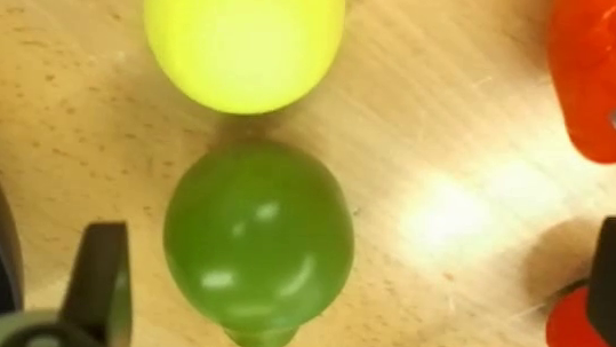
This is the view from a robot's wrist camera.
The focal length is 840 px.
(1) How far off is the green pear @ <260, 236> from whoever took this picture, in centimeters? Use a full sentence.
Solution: The green pear @ <260, 236> lies at roughly 25.2 centimeters from the camera.
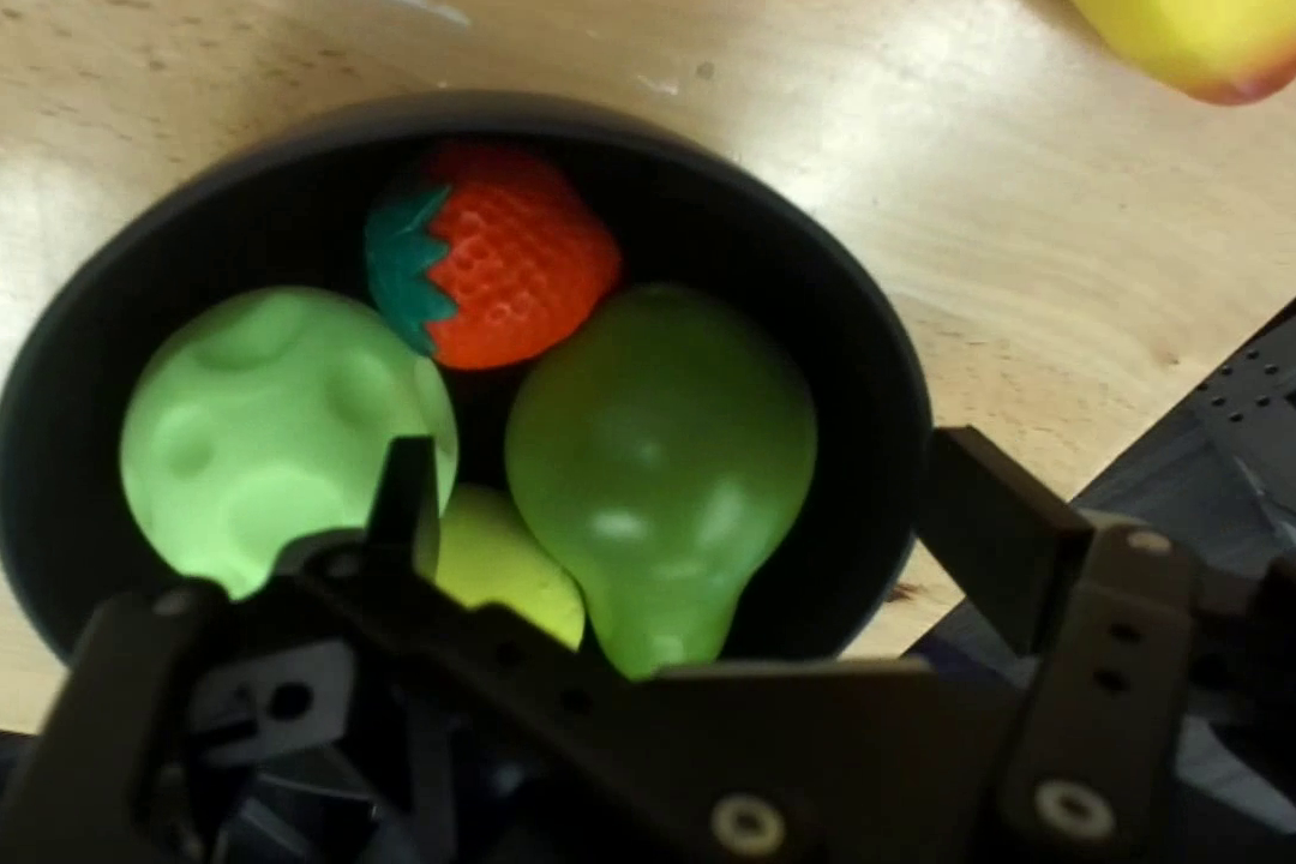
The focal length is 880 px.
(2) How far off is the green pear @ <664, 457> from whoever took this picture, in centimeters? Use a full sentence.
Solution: The green pear @ <664, 457> lies at roughly 16.3 centimeters from the camera.
